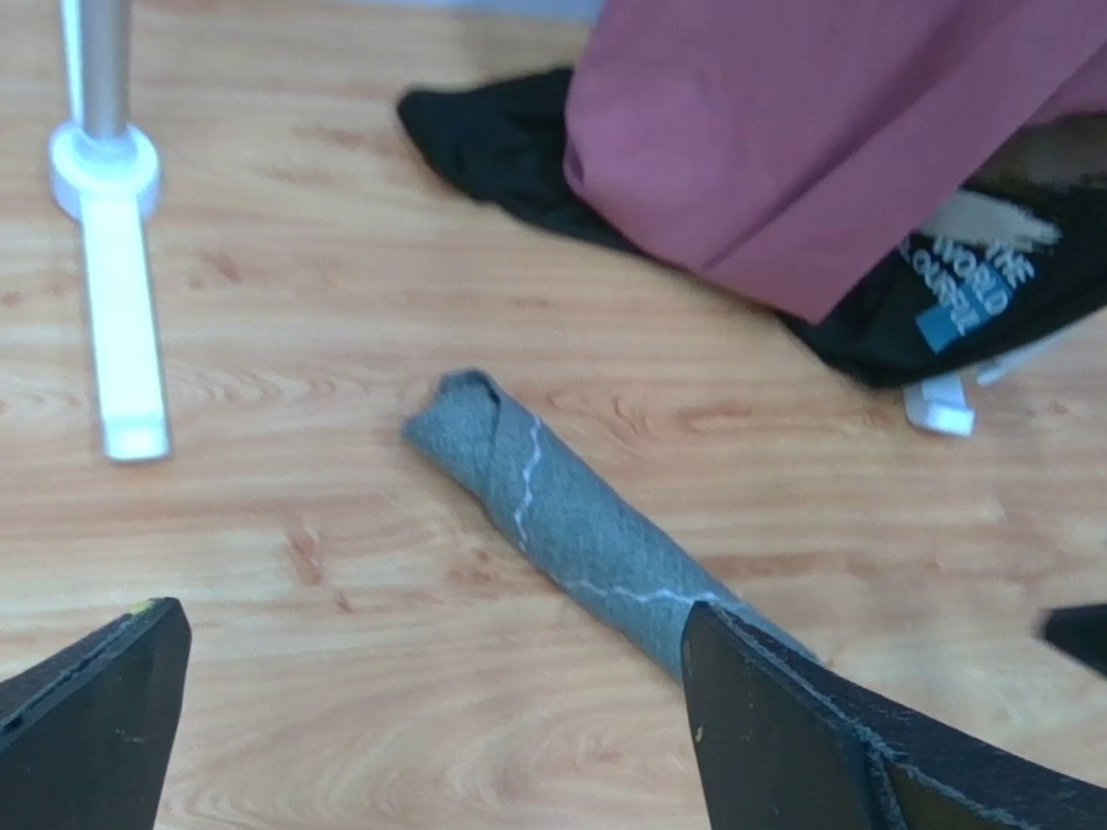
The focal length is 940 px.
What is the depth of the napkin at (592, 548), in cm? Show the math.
Actual size ~ 5.6 cm
Edge pixels: (559, 587), (630, 505)
Apparent size = sqrt((630 - 559)**2 + (587 - 505)**2) = 108 px
Depth = focal length * actual size / apparent size = 940 * 5.6 / 108 = 48.7 cm
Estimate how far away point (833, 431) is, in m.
0.579
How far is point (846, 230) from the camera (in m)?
0.501
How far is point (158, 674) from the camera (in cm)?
13.2
